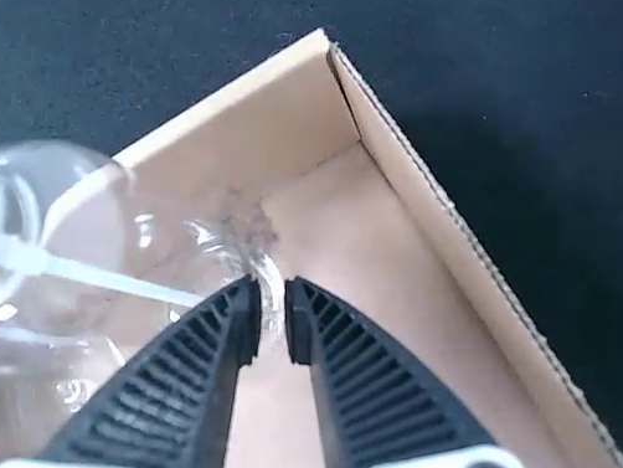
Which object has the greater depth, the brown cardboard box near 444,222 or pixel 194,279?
pixel 194,279
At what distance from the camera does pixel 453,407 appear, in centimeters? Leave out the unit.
9.0
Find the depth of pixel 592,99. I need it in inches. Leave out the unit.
6.0
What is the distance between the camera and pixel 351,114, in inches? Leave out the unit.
6.0
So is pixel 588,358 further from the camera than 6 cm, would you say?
Yep
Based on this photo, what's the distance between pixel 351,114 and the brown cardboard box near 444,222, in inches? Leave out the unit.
1.9
